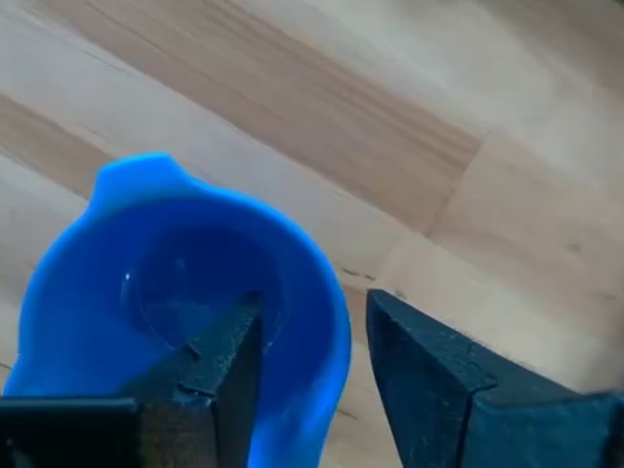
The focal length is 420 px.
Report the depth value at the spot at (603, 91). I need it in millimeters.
151 mm
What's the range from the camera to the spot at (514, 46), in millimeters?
144 mm
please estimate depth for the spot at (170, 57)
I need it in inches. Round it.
5 in
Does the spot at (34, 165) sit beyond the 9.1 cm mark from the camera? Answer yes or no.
Yes
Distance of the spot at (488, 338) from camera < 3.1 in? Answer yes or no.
No
